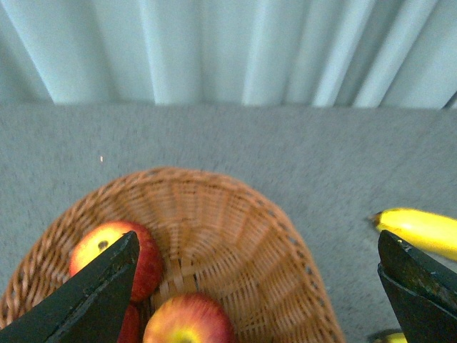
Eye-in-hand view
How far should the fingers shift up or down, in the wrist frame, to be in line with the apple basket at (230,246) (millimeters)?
136 down
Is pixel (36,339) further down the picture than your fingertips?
yes
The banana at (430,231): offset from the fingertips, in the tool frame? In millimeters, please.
203 to the right / 129 down / 148 forward
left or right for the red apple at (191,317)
left
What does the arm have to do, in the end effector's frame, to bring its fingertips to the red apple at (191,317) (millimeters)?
34 to the left / 107 down / 39 forward
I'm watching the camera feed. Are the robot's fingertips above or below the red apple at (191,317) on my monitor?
above
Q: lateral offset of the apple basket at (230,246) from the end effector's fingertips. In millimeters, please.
6 to the left
